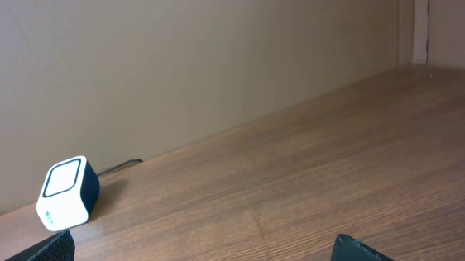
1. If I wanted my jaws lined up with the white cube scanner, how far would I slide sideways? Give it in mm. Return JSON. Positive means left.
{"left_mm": 238}
